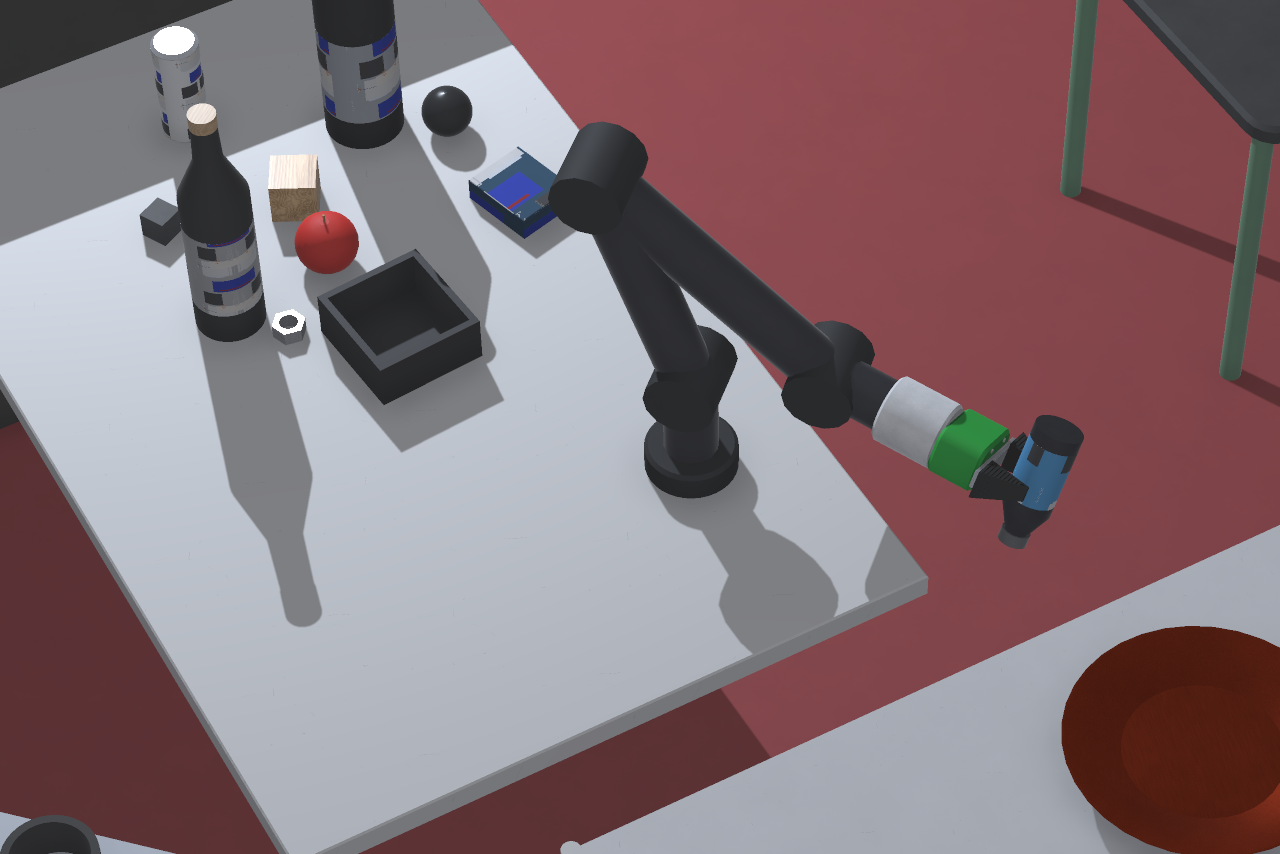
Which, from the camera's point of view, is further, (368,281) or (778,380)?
(778,380)

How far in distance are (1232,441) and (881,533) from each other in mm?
1137

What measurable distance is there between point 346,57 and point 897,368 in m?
1.107

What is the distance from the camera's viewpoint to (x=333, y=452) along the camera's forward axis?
13.251 feet

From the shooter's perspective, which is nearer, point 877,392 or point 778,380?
point 877,392

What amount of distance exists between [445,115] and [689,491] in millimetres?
584

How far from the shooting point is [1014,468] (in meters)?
3.894

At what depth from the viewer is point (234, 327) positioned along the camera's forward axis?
4.127 meters

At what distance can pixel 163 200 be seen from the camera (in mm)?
4239

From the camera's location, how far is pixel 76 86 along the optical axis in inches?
173.40

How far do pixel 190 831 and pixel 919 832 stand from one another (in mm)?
1650

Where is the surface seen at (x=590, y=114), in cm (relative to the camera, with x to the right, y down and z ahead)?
(-6.8, -43.1, 537.8)

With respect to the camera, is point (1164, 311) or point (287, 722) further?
point (1164, 311)

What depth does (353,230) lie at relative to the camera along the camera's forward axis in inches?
164.60

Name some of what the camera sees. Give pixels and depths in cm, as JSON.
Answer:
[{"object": "bottle", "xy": [1040, 476], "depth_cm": 382.7}]

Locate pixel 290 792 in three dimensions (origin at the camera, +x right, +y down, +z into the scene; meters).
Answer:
(-0.336, 0.352, 3.756)

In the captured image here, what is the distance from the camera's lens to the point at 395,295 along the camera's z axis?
4.171m

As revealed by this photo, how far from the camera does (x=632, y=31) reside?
548.6cm
